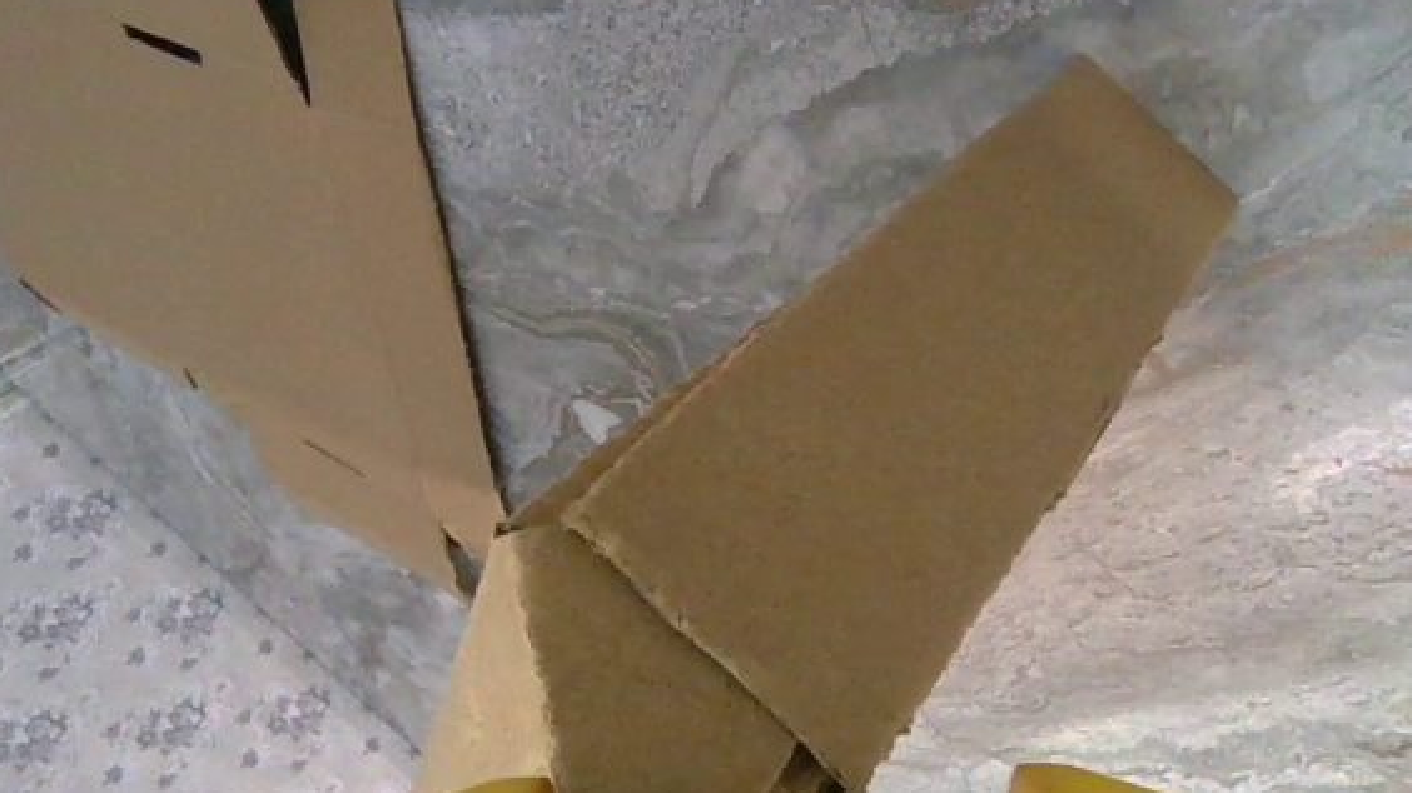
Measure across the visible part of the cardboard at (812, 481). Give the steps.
Real span ≈ 4.1 cm
Endpoints: (701, 375), (966, 627)
Span in the image = sqrt((966 - 701)^2 + (627 - 375)^2) = 366 px
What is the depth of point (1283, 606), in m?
0.228
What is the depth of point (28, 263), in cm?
53.2
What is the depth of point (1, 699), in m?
0.690
